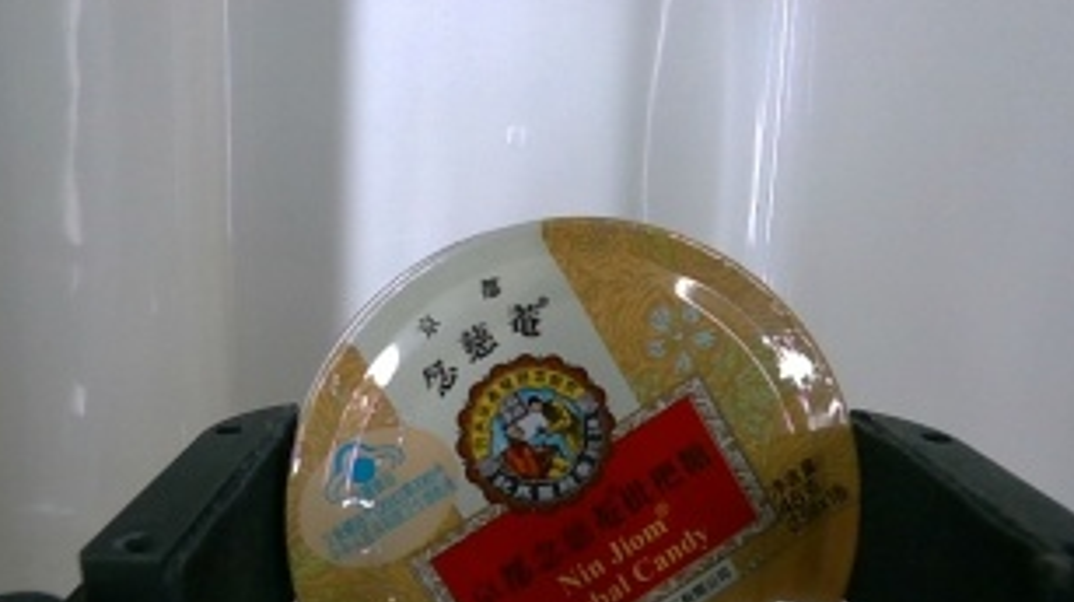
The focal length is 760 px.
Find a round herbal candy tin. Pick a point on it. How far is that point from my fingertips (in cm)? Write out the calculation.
Where the fingertips would meet: at (552, 439), depth ≈ 11.2 cm
Round herbal candy tin: at (571, 484), depth ≈ 8.3 cm
Ahead = object depth − fingertip depth = 8.3 − 11.2 = -2.9 cm
Right of the fingertips ≈ 0.0 cm
Down from the fingertips ≈ 0.3 cm
Straight-line distance = √(ahead² + right² + down²) = √((-2.9)² + 0.0² + 0.3²) = 2.9 cm
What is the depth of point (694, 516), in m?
0.084
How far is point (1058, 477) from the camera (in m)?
0.262
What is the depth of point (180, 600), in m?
0.065
